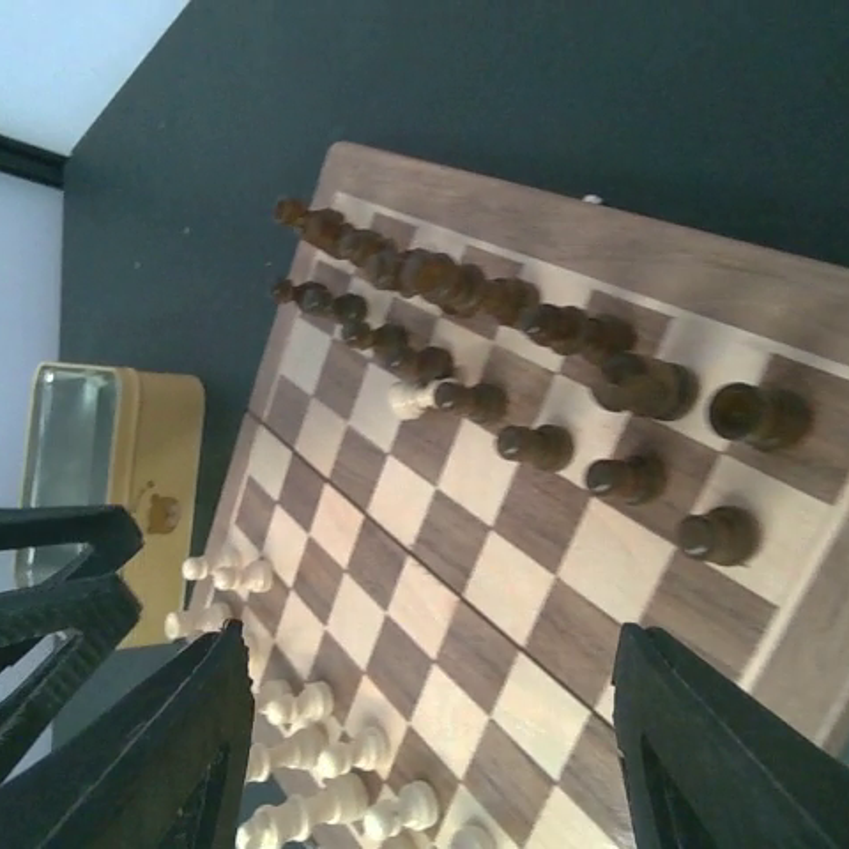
[request] gripper to the pale pawn at (413, 812) move?? left right up down fwd back
[reply] Approximately 0.004 m left, 0.163 m down and 0.091 m forward.
[request] If the gripper were to line up with the chessboard at (457, 584), would it shift left or right?
[reply] Right.
[request] What distance is the chessboard at (457, 584) from the camera at?
[reply] Somewhere near 0.255 m.
